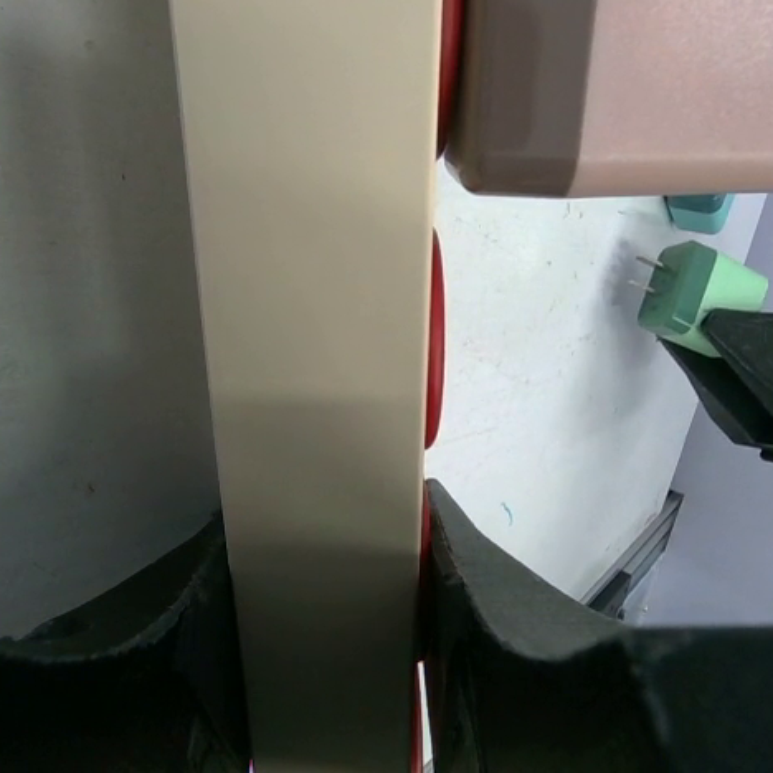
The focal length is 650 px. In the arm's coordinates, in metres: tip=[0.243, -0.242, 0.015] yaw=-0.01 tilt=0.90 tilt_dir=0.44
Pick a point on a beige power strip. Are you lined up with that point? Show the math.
Beige power strip: pixel (308, 75)
Where the gripper would land, going straight down: (302, 463)
Error right in the image ≈ -0.035 m
Error up in the image ≈ 0.088 m
Image right, in the arm's axes = (cos(yaw), sin(yaw)) = (cos(-0.01), sin(-0.01)) = (1.000, -0.010)
Image up, in the arm's axes = (-sin(yaw), cos(yaw)) = (0.010, 1.000)
Move = error right × image right + error up × image up = -0.035 × (1.000, -0.010) + 0.088 × (0.010, 1.000) = (-0.034, 0.088) m
New position = tip + move = (0.243, -0.242) + (-0.034, 0.088) = (0.209, -0.154) m
Distance to move = √((-0.034)² + 0.088²) = 0.094 m
Lined up (within 0.02 m)? 0.094 ≥ 0.02, so no
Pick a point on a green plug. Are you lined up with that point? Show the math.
Green plug: pixel (696, 281)
Where the gripper would land, going straight down: (302, 463)
Error right in the image ≈ 0.214 m
Error up in the image ≈ -0.003 m
Image right, in the arm's axes = (cos(yaw), sin(yaw)) = (cos(-0.01), sin(-0.01)) = (1.000, -0.010)
Image up, in the arm's axes = (-sin(yaw), cos(yaw)) = (0.010, 1.000)
Move = error right × image right + error up × image up = 0.214 × (1.000, -0.010) + (-0.003) × (0.010, 1.000) = (0.214, -0.005) m
New position = tip + move = (0.243, -0.242) + (0.214, -0.005) = (0.457, -0.247) m
Distance to move = √(0.214² + (-0.005)²) = 0.214 m
Lined up (within 0.02 m)? 0.214 ≥ 0.02, so no
